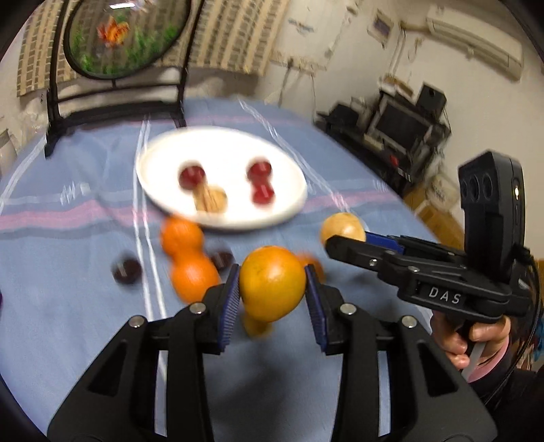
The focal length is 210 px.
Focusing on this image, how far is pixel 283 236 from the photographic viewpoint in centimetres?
25.5

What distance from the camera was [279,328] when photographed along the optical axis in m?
0.173

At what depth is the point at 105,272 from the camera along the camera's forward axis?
15.4cm

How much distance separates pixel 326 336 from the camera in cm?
6.5

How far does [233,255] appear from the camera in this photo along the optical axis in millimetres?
222

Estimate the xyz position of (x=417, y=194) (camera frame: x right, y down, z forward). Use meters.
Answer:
(0.899, -0.131, 1.067)

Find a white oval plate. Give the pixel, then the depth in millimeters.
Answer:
[217,146], 368 millimeters

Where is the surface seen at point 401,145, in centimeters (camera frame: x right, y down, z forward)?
(92.0, -50.4, 122.3)

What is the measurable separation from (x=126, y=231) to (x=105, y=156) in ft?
0.642

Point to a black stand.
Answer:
[125,37]

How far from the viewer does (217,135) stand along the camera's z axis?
0.373m

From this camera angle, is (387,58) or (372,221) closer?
(372,221)

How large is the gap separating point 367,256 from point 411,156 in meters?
1.248

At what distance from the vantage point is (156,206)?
9.24 inches

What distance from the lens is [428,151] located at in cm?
103.0

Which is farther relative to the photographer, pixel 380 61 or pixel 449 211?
pixel 380 61

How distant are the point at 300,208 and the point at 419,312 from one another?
0.797 feet

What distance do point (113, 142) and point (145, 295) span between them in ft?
1.080

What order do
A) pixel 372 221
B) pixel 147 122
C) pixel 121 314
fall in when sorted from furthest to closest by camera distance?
pixel 147 122 > pixel 372 221 > pixel 121 314
